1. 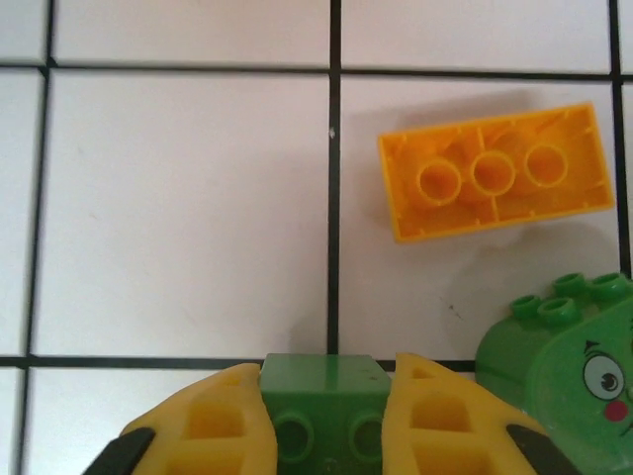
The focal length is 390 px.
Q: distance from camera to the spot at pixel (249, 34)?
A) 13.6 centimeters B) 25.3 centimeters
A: A
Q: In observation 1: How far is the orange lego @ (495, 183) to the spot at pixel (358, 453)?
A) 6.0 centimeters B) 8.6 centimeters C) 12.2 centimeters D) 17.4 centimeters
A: B
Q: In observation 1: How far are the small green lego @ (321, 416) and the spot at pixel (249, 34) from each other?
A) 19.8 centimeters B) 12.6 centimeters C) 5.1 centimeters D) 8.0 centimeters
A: B
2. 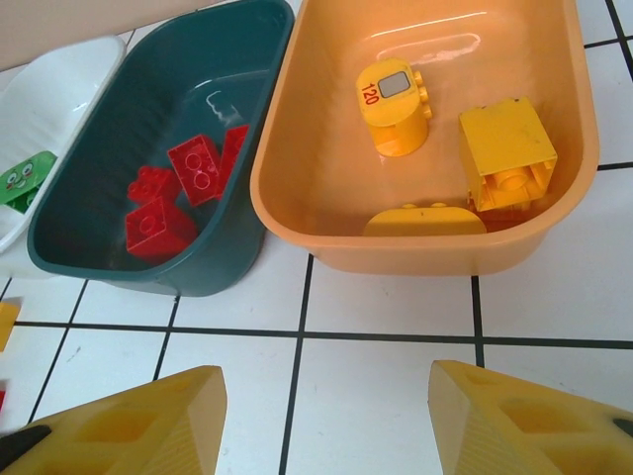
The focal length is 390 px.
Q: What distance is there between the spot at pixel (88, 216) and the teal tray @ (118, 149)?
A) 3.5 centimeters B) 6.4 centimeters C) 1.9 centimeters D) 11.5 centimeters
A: B
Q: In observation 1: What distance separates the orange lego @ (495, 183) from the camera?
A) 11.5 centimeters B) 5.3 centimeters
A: A
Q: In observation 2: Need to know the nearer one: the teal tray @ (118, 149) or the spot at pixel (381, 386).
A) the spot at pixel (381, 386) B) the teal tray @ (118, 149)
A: A
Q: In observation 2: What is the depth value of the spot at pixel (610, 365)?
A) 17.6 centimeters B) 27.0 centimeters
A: A
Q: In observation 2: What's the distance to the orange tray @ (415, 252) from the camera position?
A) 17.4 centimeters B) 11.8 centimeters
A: A
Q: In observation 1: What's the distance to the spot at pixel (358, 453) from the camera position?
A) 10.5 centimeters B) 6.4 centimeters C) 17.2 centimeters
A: B
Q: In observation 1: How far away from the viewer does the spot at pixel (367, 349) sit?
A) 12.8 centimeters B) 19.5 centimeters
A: A
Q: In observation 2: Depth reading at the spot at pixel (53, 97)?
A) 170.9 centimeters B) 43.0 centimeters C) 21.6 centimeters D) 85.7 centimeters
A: B
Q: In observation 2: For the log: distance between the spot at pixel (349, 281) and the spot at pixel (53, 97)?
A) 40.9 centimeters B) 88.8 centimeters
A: A
